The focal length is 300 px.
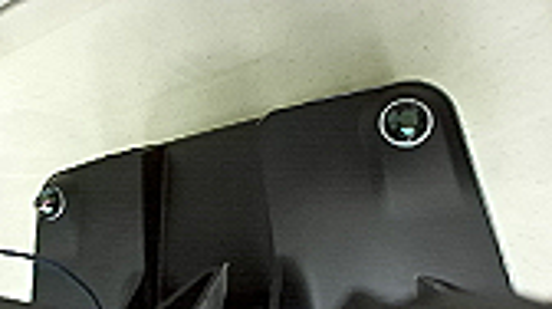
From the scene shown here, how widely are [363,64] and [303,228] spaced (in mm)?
425

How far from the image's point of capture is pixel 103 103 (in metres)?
0.816

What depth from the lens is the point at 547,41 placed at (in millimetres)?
531

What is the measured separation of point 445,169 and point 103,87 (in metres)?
0.854

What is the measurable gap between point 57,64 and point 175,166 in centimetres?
69.6

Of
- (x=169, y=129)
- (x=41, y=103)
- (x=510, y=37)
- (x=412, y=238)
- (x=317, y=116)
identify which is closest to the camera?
(x=412, y=238)

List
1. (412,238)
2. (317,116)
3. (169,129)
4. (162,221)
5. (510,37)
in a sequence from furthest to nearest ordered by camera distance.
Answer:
(169,129)
(510,37)
(162,221)
(317,116)
(412,238)

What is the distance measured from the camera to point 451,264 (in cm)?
29.7

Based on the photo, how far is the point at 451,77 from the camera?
1.877ft

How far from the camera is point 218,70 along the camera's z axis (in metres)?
0.724

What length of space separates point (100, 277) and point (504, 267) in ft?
1.629

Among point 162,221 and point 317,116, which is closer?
point 317,116

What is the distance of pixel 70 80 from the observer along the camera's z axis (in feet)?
2.812

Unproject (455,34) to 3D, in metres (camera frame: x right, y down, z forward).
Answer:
(0.352, -0.232, 0.578)

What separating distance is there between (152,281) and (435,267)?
1.170ft

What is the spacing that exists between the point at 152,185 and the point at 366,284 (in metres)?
0.327

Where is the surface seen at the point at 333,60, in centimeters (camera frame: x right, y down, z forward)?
(12.7, -20.1, 64.5)

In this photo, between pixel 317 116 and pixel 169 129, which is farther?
pixel 169 129

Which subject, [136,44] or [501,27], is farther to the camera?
[136,44]

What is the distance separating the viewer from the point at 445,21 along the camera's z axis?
1.920 feet

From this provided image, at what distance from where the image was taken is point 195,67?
0.743 meters

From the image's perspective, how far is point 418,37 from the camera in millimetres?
597

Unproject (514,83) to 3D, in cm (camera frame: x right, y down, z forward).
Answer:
(43.7, -12.6, 53.9)
